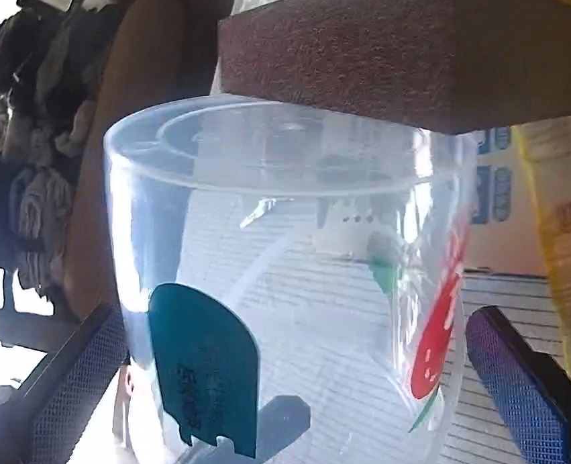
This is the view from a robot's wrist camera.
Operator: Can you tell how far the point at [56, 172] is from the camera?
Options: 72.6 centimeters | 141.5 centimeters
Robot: 72.6 centimeters
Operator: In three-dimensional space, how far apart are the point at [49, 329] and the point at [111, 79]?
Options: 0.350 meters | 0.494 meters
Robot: 0.494 meters
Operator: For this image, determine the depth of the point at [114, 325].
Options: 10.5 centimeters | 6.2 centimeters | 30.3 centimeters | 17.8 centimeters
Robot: 10.5 centimeters
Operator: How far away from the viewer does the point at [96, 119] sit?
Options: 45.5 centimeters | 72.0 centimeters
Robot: 72.0 centimeters
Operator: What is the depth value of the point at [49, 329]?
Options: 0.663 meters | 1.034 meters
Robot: 0.663 meters
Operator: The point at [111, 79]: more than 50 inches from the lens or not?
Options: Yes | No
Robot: No
